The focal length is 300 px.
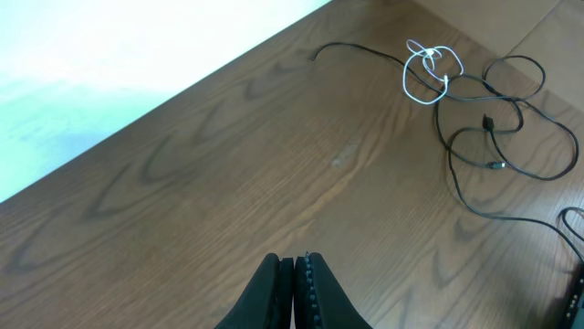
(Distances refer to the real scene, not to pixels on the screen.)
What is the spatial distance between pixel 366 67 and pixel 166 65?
415 mm

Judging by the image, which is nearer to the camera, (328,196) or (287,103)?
(328,196)

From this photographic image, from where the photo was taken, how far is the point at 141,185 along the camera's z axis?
48.4 centimetres

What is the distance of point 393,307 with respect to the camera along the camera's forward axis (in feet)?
1.475

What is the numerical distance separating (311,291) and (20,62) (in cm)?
44.2

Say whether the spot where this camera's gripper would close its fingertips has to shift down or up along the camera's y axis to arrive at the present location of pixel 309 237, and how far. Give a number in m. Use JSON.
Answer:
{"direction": "down", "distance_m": 0.083}

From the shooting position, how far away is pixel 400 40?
2.348 ft

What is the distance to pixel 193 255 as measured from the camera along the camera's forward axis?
44.7 centimetres

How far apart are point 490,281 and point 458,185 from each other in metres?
0.170

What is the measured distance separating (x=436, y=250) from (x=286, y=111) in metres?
0.367

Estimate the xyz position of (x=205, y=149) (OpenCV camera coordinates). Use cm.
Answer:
(-15.7, -2.7, 52.7)

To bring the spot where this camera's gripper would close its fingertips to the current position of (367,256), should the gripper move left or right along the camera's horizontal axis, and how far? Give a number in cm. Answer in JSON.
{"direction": "right", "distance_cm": 11.9}

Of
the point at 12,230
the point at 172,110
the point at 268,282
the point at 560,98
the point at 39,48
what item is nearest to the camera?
the point at 268,282

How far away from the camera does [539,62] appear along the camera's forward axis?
0.685 meters

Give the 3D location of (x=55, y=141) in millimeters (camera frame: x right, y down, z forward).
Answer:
(-360, -36, 442)

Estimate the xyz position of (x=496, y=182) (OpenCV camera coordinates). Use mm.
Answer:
(394, 34, 571)

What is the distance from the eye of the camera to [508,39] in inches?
27.51

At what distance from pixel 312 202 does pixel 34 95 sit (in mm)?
416

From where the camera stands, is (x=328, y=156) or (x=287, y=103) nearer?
(x=328, y=156)

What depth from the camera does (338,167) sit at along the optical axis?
543 millimetres

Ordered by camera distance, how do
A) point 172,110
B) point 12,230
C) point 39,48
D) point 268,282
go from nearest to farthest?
point 268,282
point 39,48
point 12,230
point 172,110

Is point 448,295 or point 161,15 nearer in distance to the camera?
point 161,15

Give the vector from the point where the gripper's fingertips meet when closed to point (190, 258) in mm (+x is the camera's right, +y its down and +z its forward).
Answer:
(-155, 106, 350)

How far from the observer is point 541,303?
479mm

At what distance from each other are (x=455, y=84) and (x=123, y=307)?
764mm

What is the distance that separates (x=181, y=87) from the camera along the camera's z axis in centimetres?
56.4

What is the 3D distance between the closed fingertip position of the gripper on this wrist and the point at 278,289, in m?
0.016
